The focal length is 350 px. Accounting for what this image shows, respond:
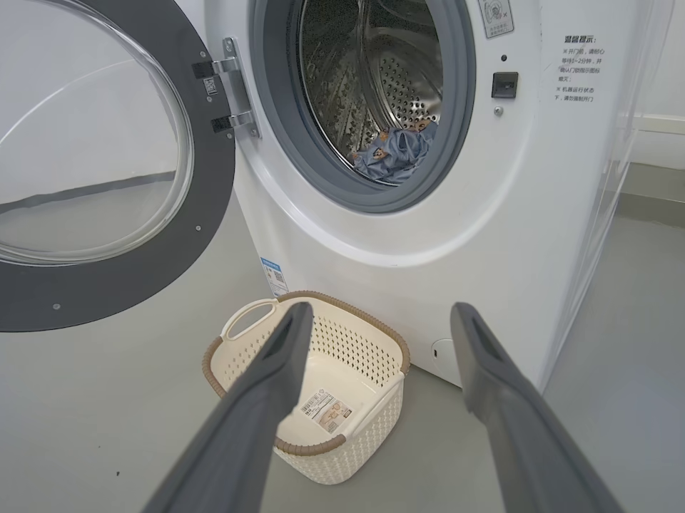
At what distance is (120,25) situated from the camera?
15.77 inches

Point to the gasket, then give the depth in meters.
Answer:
(279,122), 0.510 meters

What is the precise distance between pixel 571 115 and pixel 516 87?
5.3cm

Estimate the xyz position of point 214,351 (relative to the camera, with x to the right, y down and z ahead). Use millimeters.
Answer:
(-187, 139, 537)

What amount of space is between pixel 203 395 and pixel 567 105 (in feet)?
2.19

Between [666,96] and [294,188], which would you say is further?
[666,96]

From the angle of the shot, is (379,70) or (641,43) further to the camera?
(379,70)

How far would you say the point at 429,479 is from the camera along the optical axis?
0.45 m

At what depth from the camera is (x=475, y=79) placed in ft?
1.00

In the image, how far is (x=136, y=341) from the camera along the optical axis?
79.5cm

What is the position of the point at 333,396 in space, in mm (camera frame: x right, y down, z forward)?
(-14, 227, 583)

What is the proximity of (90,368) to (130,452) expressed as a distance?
0.874ft

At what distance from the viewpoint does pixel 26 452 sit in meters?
0.60

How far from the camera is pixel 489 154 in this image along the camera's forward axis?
0.33 meters

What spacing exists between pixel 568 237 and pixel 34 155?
55.5 centimetres

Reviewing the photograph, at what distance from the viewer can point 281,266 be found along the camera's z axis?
713mm

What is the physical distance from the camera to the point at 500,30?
0.886 ft

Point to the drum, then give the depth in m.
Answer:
[379, 64], 0.639 m
